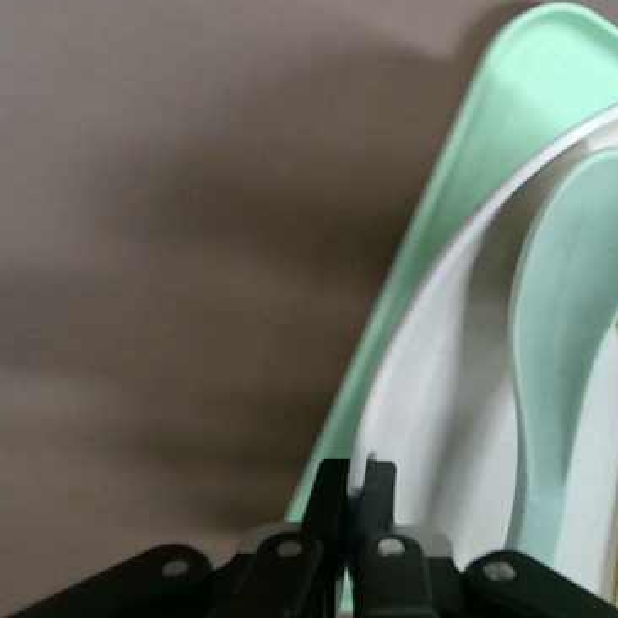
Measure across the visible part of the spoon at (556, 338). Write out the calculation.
Real size ≈ 8.1 cm
Edge pixels: (516, 471), (616, 148)
Size in pixels = √((616 − 516)² + (471 − 148)²) = 338 px
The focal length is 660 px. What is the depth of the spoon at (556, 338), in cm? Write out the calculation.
Depth = focal length × real size / size in pixels = 660 × 8.1 / 338 = 15.8 cm
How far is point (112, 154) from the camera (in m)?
0.208
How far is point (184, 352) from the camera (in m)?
0.232
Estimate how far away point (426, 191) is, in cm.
24.9
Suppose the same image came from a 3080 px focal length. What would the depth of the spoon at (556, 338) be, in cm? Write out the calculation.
Depth = focal length × real size / size in pixels = 3080 × 8.1 / 338 = 73.8 cm
